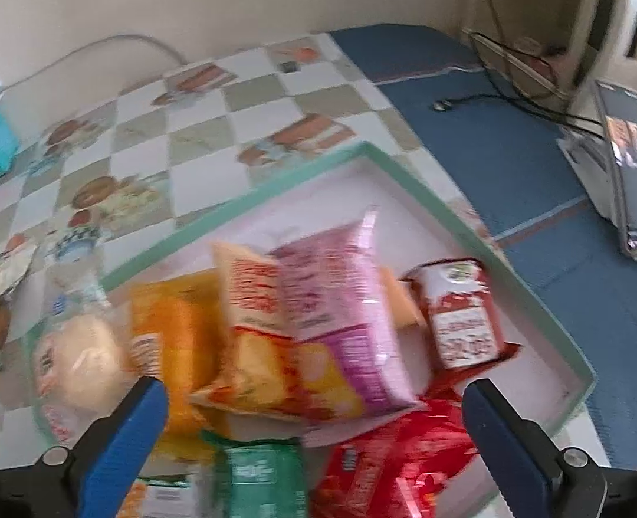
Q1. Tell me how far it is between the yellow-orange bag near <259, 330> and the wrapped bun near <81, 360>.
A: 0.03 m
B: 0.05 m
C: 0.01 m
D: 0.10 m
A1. D

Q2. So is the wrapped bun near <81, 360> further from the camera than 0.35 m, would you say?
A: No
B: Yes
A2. A

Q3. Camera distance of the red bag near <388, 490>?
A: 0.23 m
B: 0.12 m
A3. B

